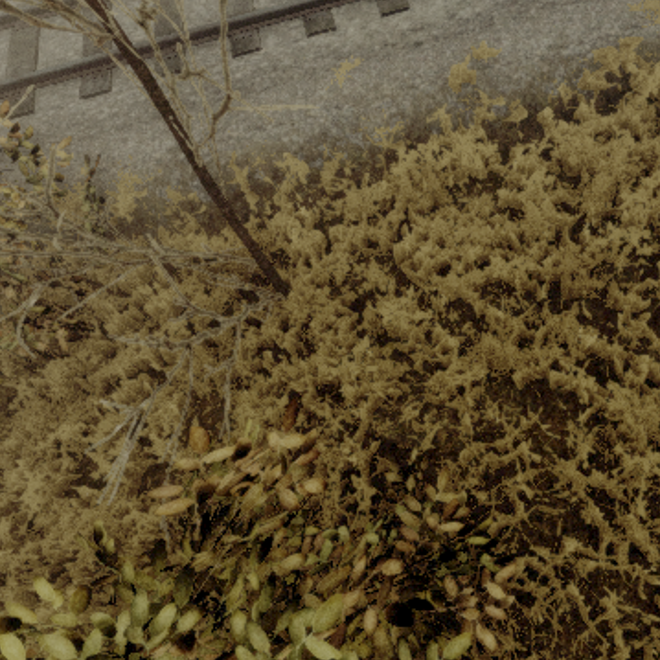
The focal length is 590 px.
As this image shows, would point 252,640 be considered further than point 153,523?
No

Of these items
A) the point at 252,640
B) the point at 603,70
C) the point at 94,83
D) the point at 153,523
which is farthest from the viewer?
the point at 94,83

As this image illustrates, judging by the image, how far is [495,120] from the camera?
6.96 meters

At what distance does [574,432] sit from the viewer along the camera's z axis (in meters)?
5.37

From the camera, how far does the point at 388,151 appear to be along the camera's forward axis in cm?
718

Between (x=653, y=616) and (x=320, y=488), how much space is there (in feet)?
10.4

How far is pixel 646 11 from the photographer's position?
21.8 feet

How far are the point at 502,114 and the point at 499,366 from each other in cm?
345

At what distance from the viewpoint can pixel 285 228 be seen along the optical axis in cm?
713

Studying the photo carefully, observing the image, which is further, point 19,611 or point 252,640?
point 19,611

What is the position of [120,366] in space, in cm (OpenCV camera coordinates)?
(-213, 33, 675)

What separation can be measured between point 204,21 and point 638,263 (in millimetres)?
6748

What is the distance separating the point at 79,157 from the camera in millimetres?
7920

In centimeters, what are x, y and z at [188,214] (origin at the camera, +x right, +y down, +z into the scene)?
(-170, -148, 756)

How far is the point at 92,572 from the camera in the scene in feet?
20.6

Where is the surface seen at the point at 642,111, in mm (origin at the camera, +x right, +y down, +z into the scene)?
(3805, -2666, 6397)

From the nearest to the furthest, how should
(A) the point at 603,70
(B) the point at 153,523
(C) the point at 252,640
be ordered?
(C) the point at 252,640 → (B) the point at 153,523 → (A) the point at 603,70

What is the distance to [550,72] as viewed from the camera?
6.75 m

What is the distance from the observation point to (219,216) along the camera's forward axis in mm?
7527

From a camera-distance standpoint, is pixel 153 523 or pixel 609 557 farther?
pixel 153 523

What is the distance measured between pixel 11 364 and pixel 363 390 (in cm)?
398

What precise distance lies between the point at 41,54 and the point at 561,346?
8.21 m

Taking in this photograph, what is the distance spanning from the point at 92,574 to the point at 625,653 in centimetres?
476
